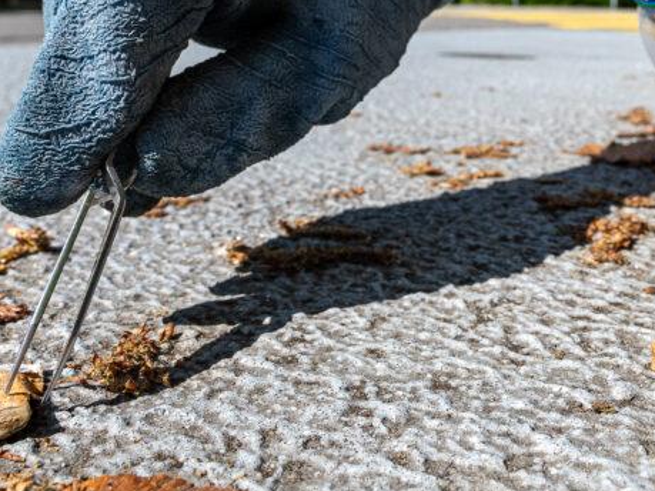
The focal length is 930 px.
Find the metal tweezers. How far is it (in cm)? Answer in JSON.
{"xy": [59, 269], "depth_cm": 24.6}
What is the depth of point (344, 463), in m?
0.220
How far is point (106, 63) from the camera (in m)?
0.247
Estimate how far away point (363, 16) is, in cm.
29.1
